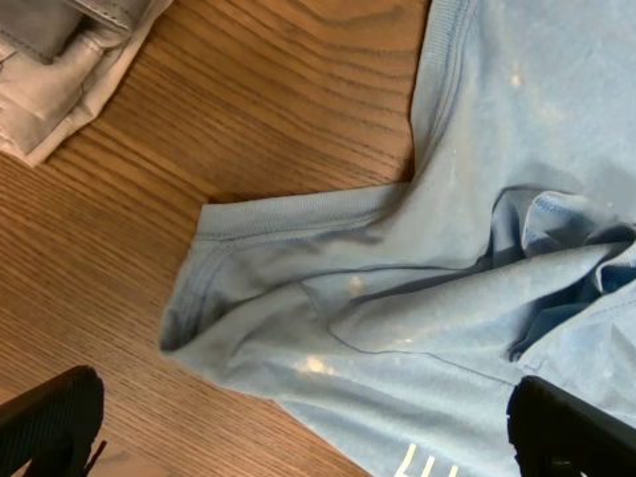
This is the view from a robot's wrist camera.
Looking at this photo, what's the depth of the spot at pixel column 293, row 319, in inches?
roughly 8.8 in
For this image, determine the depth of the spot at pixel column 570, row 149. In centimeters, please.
roughly 22.2 cm
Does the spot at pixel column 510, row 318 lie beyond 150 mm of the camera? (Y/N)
Y
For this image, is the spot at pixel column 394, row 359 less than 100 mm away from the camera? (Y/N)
N
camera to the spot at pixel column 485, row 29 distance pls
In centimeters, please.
roughly 21.0 cm
